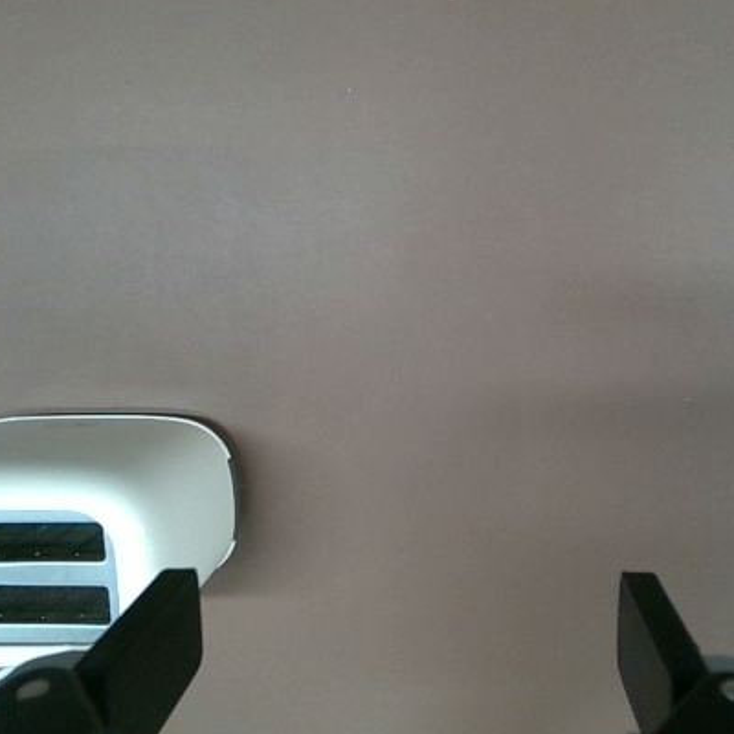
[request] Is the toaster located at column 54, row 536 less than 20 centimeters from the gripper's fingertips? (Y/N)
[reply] N.
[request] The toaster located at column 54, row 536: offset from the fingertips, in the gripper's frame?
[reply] Left 26.4 centimeters / down 9.7 centimeters / forward 31.2 centimeters.
